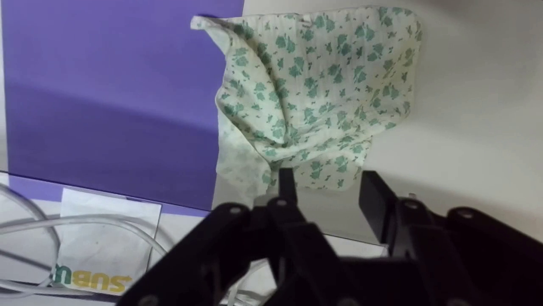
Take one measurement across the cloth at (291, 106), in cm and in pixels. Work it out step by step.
Physical span ≈ 27.7 cm
Edges: (217, 111), (413, 99)
Apparent span = √((413 - 217)² + (111 - 99)²) = 196 px
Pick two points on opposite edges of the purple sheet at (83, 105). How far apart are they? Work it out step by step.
Physical span ≈ 25.0 cm
Edges: (5, 105), (214, 105)
Apparent span = 214 - 5 = 209 px
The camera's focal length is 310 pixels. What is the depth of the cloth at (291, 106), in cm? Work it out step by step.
Distance from the camera = focal length · physical span / apparent span = 310 · 27.7 / 196 = 43.8 cm
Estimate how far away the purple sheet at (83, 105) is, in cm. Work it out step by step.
Distance from the camera = focal length · physical span / apparent span = 310 · 25.0 / 209 = 37.1 cm
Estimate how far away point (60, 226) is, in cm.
42.8
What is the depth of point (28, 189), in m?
0.411
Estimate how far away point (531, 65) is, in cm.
45.8
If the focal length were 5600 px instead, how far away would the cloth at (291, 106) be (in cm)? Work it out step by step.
Distance from the camera = focal length · physical span / apparent span = 5600 · 27.7 / 196 = 791.4 cm
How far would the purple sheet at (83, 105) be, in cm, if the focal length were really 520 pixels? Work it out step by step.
Distance from the camera = focal length · physical span / apparent span = 520 · 25.0 / 209 = 62.2 cm
